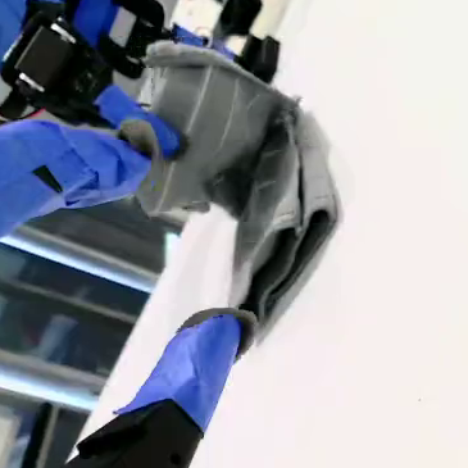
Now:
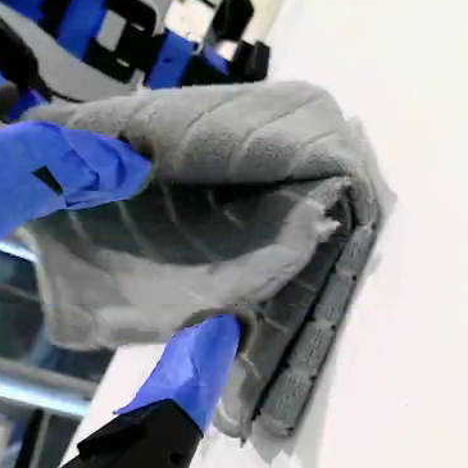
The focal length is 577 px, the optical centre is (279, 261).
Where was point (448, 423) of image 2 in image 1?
[454, 423]
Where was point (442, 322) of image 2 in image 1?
[450, 319]
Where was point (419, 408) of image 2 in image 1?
[426, 407]
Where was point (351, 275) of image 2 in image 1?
moved
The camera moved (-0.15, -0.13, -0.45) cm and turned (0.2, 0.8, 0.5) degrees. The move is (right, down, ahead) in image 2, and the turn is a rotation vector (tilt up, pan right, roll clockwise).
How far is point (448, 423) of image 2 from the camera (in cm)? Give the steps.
In image 1: (454, 423)
Lens distortion: small
Without the rotation = (454, 423) rotated by (-0.2, -0.8, -0.5) degrees = (447, 423)
Disparity in x = 447 - 448 = -1 px, too small to triangulate
Estimated depth ≈ 17.8 cm
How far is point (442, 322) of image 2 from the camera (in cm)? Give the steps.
In image 1: (450, 319)
Lens distortion: small
Without the rotation = (450, 319) rotated by (-0.2, -0.8, -0.5) degrees = (442, 319)
Disparity in y = 319 - 322 = -3 px, too small to triangulate
Estimated depth ≈ 19.8 cm
